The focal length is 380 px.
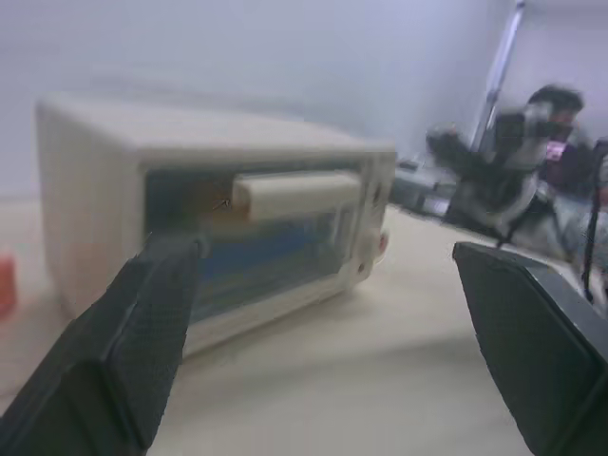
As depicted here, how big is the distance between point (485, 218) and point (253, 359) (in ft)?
0.904

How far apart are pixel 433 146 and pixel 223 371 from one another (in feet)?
0.956

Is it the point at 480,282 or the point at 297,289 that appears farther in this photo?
the point at 297,289

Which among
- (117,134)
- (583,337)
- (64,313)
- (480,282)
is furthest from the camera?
(64,313)

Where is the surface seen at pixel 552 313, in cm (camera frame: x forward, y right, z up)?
(6.6, 4.4, -1.5)

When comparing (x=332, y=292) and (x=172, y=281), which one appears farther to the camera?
(x=332, y=292)

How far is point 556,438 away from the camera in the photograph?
6.5 cm

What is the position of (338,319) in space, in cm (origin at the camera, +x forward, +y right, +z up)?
(39.2, 3.6, -9.4)

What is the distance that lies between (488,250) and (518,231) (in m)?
0.350

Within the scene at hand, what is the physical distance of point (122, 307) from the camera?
0.064 metres

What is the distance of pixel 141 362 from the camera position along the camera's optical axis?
2.57 inches

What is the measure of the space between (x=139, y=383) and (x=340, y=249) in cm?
34.8

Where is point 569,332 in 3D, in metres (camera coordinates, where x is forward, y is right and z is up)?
(0.063, 0.045, -0.018)

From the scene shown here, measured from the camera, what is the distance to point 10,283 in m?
0.312

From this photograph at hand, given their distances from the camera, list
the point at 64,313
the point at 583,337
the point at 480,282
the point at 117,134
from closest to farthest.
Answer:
the point at 583,337, the point at 480,282, the point at 117,134, the point at 64,313

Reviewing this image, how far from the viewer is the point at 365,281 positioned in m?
0.476

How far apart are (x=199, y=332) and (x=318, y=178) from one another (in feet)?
0.499

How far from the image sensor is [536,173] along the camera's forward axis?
1.197 ft

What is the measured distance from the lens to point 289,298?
36.3cm

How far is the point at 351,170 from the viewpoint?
35.9 cm

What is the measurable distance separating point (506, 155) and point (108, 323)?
391 mm

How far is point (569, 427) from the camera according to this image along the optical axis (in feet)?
0.206

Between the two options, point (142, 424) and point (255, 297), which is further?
point (255, 297)
